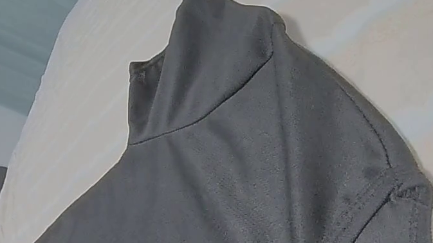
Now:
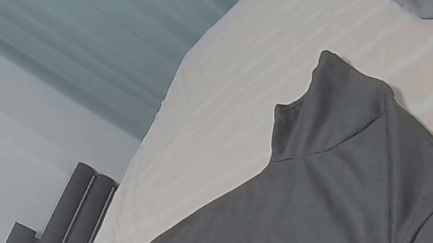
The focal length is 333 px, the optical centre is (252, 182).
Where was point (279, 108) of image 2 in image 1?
[135, 67]
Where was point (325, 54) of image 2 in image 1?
out of view
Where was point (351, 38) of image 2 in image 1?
out of view
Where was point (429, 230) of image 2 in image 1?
out of view
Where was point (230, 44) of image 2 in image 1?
out of view
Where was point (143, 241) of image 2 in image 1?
out of view
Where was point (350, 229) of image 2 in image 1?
out of view
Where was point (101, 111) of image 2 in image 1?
out of view
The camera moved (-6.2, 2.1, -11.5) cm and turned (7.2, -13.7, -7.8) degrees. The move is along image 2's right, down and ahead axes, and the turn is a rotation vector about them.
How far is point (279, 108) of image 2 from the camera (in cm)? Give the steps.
Same point in image 1: (135, 67)
Lens distortion: too large to triangulate
Estimated depth ≈ 45.2 cm
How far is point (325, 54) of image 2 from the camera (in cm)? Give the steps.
Same point in image 1: out of view, so can't triangulate
Estimated depth ≈ 42.4 cm
